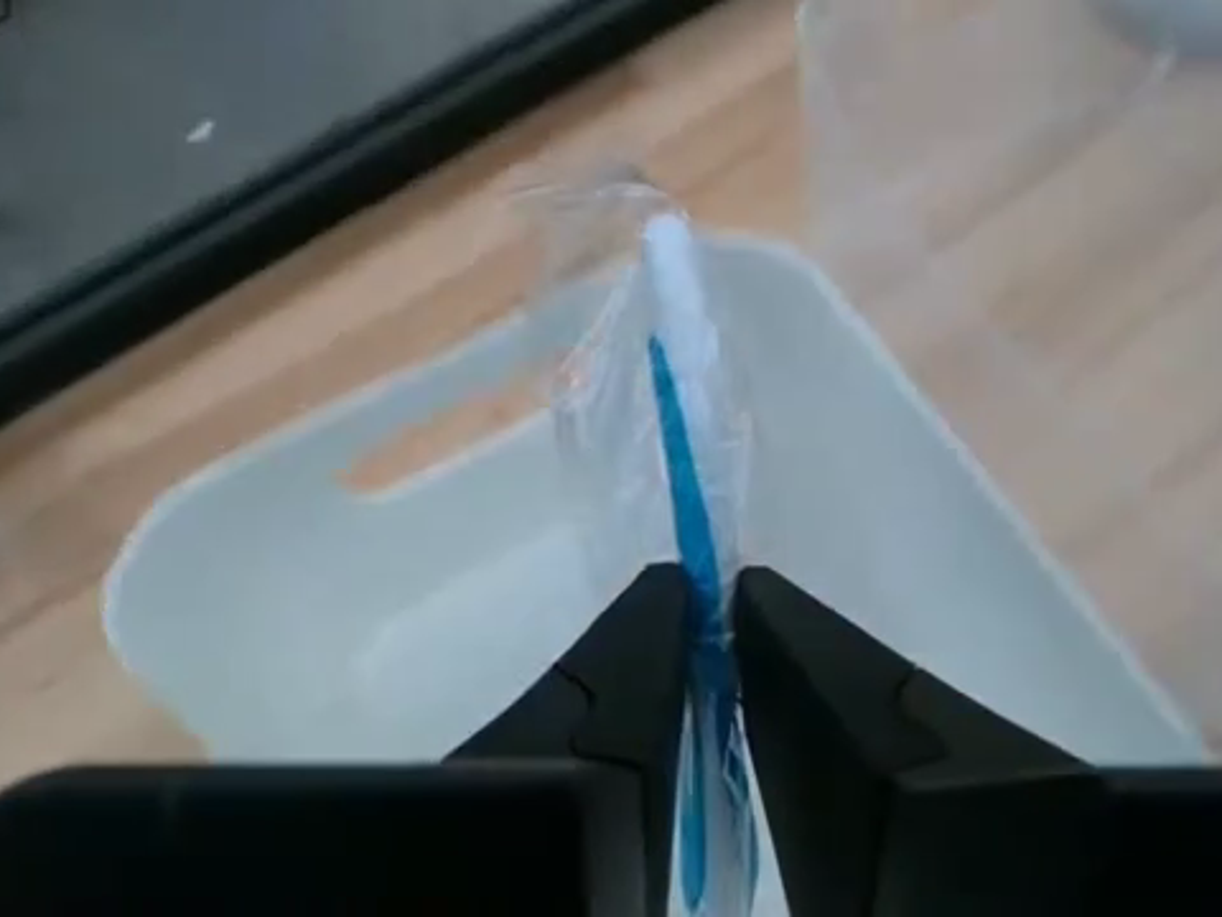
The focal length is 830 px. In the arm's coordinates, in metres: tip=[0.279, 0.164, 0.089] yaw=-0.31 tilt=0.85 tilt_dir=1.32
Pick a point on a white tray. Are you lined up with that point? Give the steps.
White tray: at (428, 587)
Spot straight below the gripper: (714, 610)
Offset right in the image ≈ -0.069 m
Offset up in the image ≈ 0.038 m
Image right, in the arm's axes = (cos(yaw), sin(yaw)) = (cos(-0.31), sin(-0.31)) = (0.952, -0.305)
Image up, in the arm's axes = (-sin(yaw), cos(yaw)) = (0.305, 0.952)
Move = offset right × image right + offset up × image up = -0.069 × (0.952, -0.305) + 0.038 × (0.305, 0.952) = (-0.054, 0.057) m
New position = tip + move = (0.279, 0.164) + (-0.054, 0.057) = (0.225, 0.221) m
Length of the move = √((-0.054)² + 0.057²) = 0.079 m
Lined up (within 0.02 m)? 0.079 ≥ 0.02, so no
